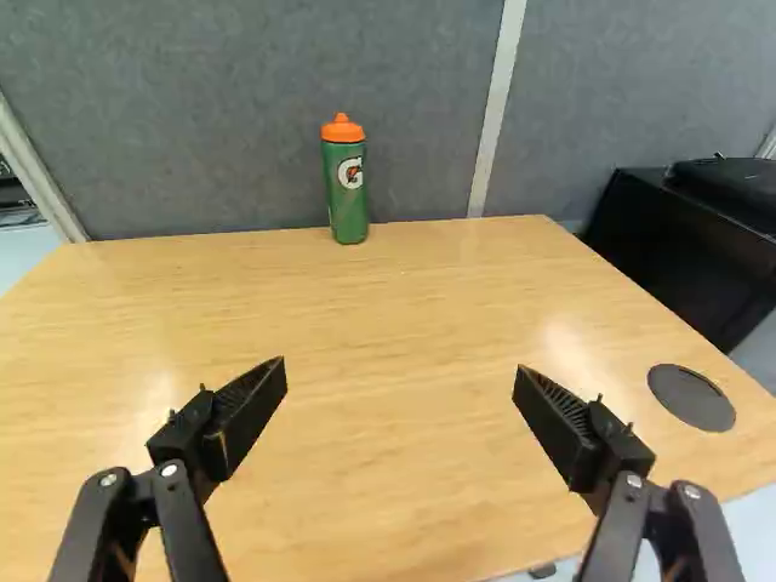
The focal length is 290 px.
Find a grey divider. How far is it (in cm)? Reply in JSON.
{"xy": [171, 114], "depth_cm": 49.1}
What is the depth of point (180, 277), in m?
0.492
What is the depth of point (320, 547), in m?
0.231
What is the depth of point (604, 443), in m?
0.110
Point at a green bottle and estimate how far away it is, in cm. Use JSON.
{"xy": [343, 138], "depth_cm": 46.3}
